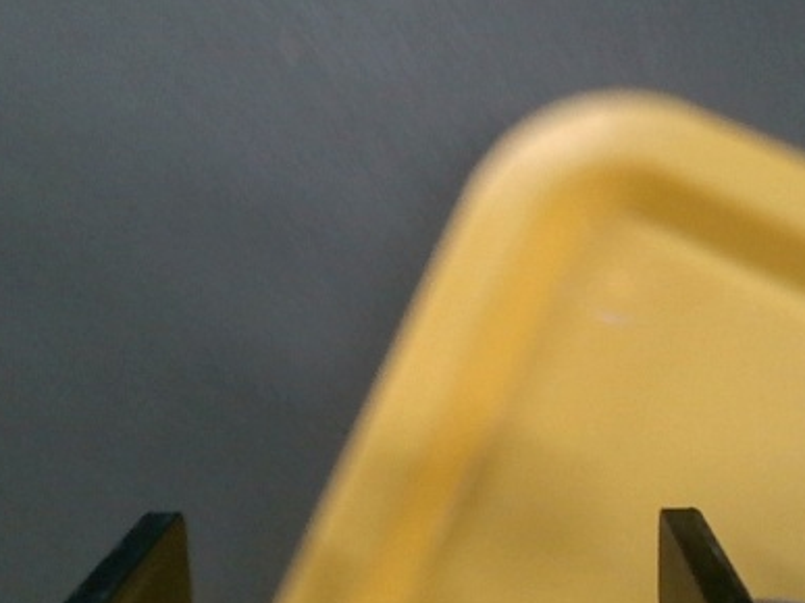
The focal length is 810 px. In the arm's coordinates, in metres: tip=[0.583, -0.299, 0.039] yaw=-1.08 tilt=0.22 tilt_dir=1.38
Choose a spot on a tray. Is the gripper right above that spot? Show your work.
Tray: pixel (670, 312)
Where the gripper would land: (464, 510)
Error right in the image ≈ 0.053 m
Error up in the image ≈ 0.049 m
Image right, in the arm's axes = (cos(yaw), sin(yaw)) = (cos(-1.08), sin(-1.08)) = (0.471, -0.882)
Image up, in the arm's axes = (-sin(yaw), cos(yaw)) = (0.882, 0.471)
Move = error right × image right + error up × image up = 0.053 × (0.471, -0.882) + 0.049 × (0.882, 0.471) = (0.068, -0.024) m
Target = tip + move = (0.583, -0.299) + (0.068, -0.024) = (0.651, -0.323) m
Distance to move = √(0.068² + (-0.024)²) = 0.072 m
Lined up (within 0.02 m)? 0.072 ≥ 0.02, so no
